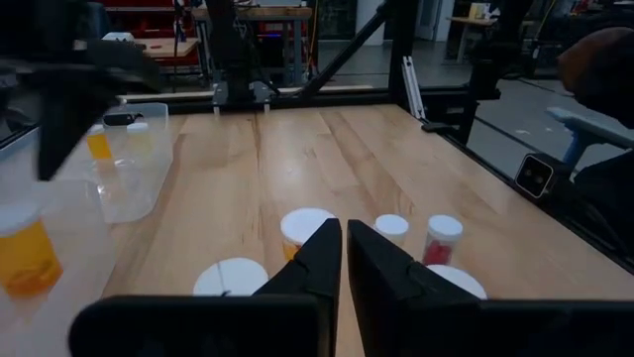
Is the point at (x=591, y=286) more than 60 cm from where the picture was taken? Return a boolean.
False
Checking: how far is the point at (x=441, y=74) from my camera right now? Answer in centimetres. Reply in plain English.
The distance from the camera to the point at (x=441, y=74) is 330.7 cm.
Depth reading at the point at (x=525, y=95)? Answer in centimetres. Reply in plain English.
The point at (x=525, y=95) has a depth from the camera of 358.4 cm.
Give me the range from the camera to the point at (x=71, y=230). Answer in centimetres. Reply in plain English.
The point at (x=71, y=230) lies at roughly 30.4 cm from the camera.
